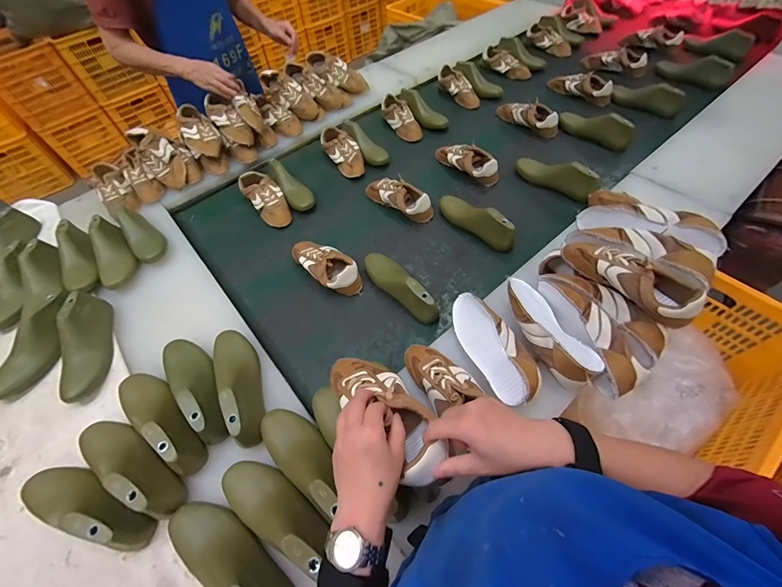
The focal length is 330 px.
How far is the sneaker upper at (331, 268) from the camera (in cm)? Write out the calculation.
Edges: (293, 246), (362, 286)
True size ≈ 19.7 cm
Size in the image = √((362 − 293)² + (286 − 246)²) = 80 px
Distance = focal length × true size / size in the image = 330 × 19.7 / 80 = 81.3 cm
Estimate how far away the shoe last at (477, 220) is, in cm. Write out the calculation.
Edges: (441, 198), (514, 243)
True size ≈ 22.0 cm
Size in the image = √((514 − 441)² + (243 − 198)²) = 86 px
Distance = focal length × true size / size in the image = 330 × 22.0 / 86 = 84.4 cm
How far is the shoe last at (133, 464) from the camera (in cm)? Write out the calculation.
Edges: (89, 426), (172, 513)
True size ≈ 19.5 cm
Size in the image = √((172 − 89)² + (513 − 426)²) = 120 px
Distance = focal length × true size / size in the image = 330 × 19.5 / 120 = 53.6 cm
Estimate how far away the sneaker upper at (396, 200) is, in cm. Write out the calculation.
Edges: (368, 184), (433, 217)
True size ≈ 20.3 cm
Size in the image = √((433 − 368)² + (217 − 184)²) = 73 px
Distance = focal length × true size / size in the image = 330 × 20.3 / 73 = 91.8 cm
